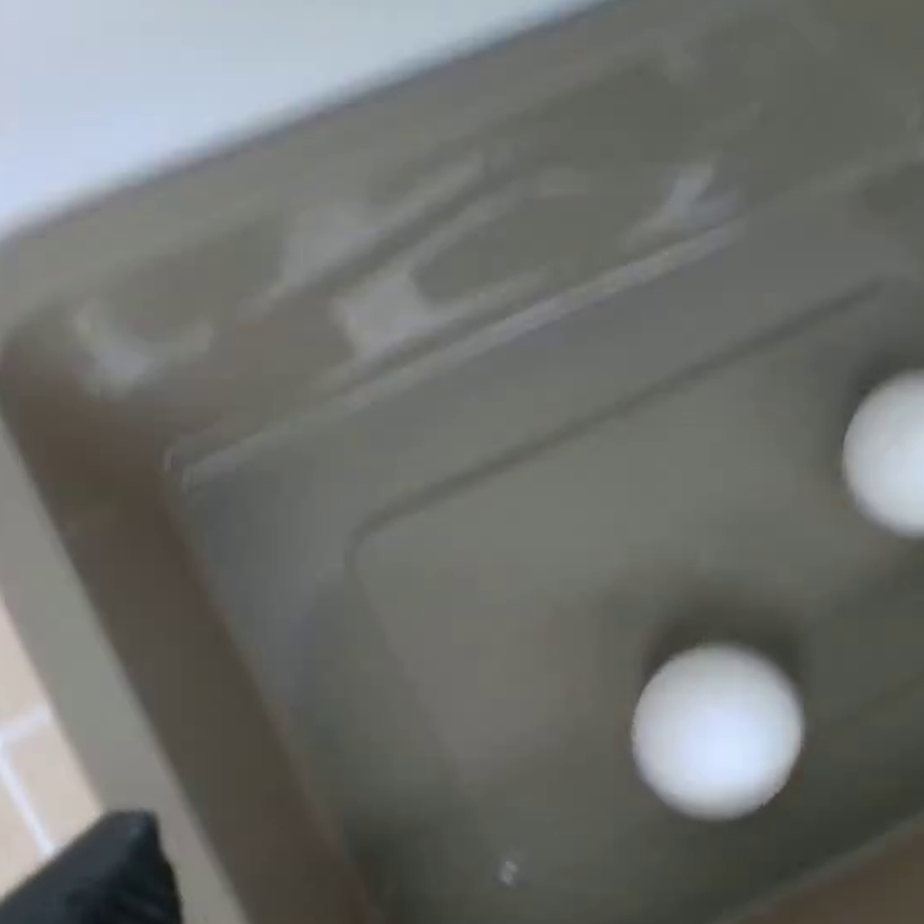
The ball at column 721, row 703 is roughly 39 mm across.
The distance between the lens and the ball at column 721, row 703 is 346 mm.
